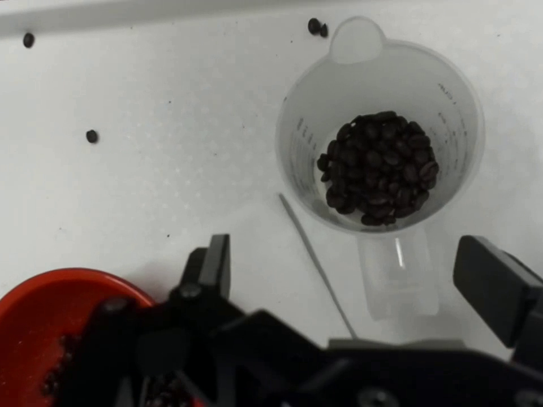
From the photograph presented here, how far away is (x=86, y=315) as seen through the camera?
0.276 metres

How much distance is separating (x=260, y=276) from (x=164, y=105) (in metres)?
0.139

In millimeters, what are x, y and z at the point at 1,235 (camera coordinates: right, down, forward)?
(-212, 25, 321)

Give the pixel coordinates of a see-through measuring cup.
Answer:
(382, 78)

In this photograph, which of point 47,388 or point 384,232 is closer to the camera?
point 384,232

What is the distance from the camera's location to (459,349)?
10.1cm

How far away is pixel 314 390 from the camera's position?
0.076m

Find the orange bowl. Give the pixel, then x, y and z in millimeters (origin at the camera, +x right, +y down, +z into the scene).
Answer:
[30, 305], at (-146, 62, 248)

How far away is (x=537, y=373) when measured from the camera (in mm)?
82

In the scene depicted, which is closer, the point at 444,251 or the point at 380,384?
the point at 380,384

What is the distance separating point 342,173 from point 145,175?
0.457 ft

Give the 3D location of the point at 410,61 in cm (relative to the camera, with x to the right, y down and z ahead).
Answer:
(6.3, -6.4, 18.8)

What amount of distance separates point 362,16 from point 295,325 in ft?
0.651

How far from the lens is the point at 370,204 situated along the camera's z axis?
242mm

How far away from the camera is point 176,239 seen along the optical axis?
28.3 centimetres

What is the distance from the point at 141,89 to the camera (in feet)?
0.985

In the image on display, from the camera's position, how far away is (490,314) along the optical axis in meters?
0.139

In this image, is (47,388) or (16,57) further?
(16,57)

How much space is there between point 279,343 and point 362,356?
2.0cm
